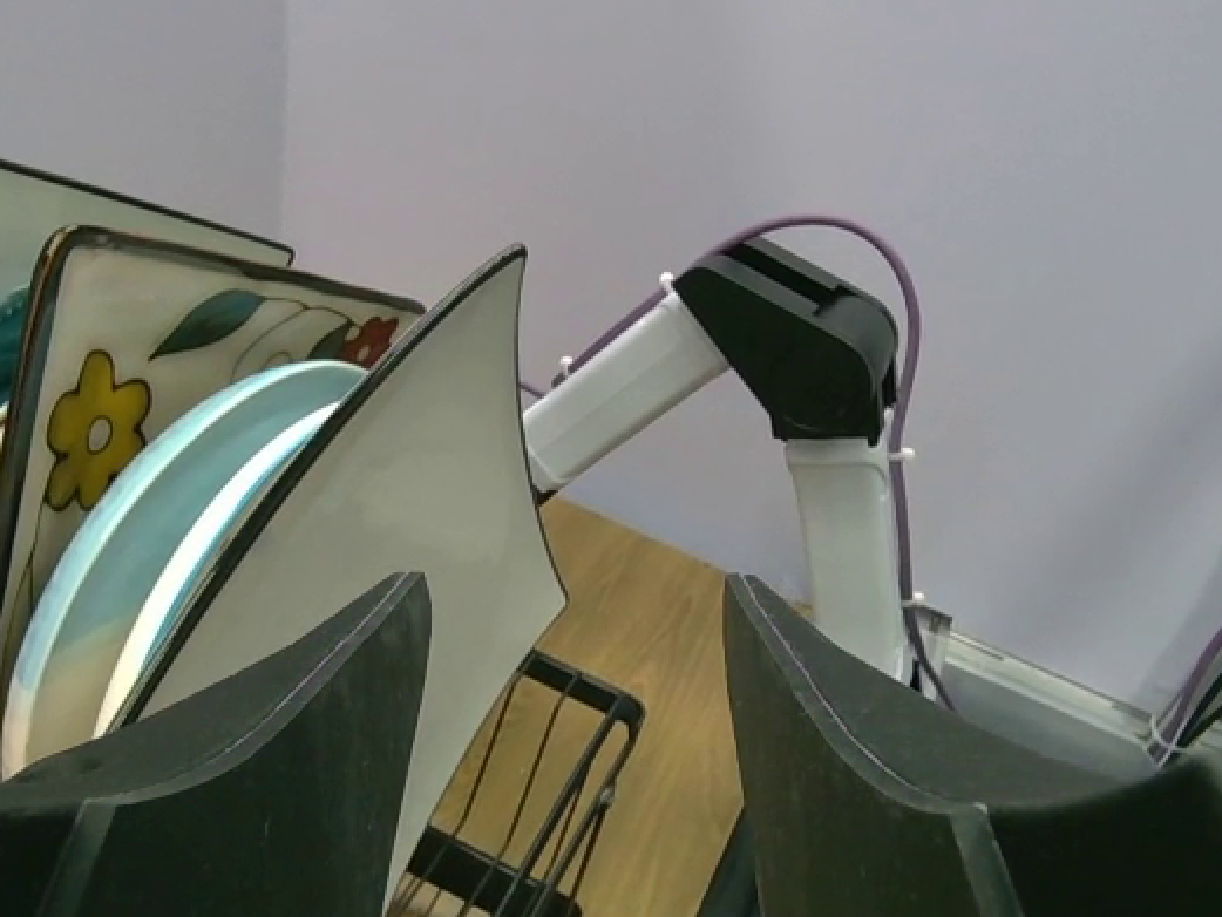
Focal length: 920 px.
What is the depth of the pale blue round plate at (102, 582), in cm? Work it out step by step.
Physical span ≈ 13.3 cm
Edges: (1, 743), (285, 367)
Span in the image = √((285 - 1)² + (743 - 367)²) = 471 px
Distance from the camera = focal length · physical span / span in the image = 920 · 13.3 / 471 = 26.0 cm
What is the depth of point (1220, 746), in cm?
84.0
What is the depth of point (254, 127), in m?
0.937
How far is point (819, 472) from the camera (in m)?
0.532
